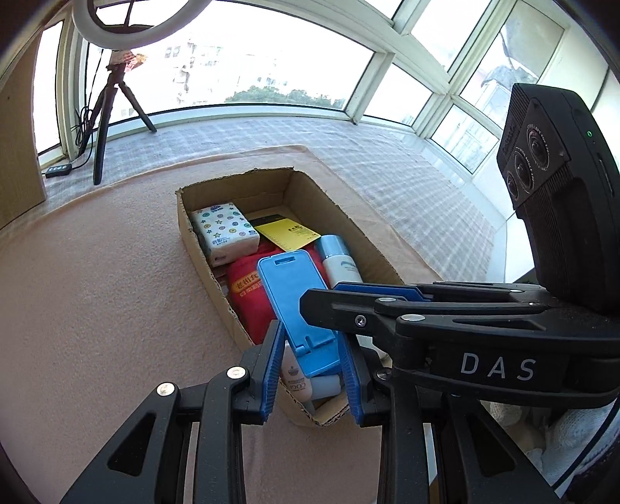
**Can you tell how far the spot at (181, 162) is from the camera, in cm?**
32 centimetres

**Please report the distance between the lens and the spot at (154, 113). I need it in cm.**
37 centimetres

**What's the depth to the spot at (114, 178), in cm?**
26 centimetres

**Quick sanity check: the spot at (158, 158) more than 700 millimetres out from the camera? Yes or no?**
No

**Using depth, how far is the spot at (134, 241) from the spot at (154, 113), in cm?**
37 centimetres

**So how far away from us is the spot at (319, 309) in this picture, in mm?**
110 millimetres

